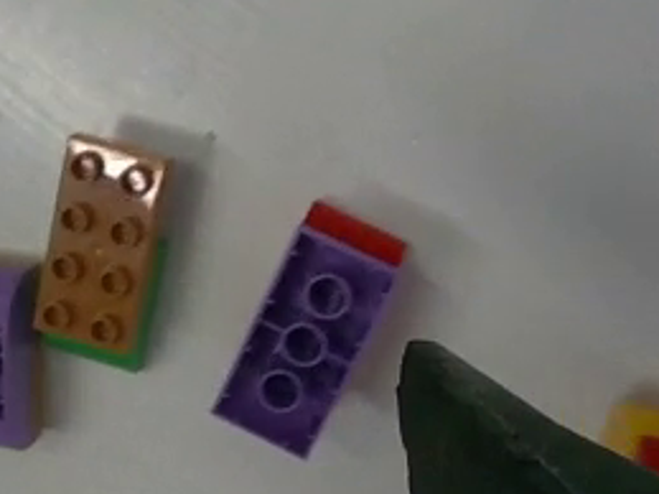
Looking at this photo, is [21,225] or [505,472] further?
[21,225]

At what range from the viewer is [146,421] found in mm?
342

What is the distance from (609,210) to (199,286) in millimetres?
129

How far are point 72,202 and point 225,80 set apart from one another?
0.061 meters

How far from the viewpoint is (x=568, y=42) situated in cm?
29.8

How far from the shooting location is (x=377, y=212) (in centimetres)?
31.6

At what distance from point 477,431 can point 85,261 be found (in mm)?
211

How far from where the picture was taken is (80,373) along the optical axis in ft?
1.118

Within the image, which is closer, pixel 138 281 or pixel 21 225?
pixel 138 281

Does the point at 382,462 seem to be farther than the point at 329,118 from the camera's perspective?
Yes

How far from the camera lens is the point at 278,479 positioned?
0.342 metres

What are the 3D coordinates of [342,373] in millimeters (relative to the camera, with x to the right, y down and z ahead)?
(3, 36, 289)

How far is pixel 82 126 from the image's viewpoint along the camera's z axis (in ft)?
1.048

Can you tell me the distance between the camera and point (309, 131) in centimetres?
31.2

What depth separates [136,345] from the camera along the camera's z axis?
1.031 feet

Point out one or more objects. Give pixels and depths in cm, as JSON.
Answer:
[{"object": "orange brick", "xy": [105, 250], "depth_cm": 30.0}]

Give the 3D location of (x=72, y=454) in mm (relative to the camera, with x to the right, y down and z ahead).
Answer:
(-92, 74, 349)

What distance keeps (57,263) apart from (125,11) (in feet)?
0.269
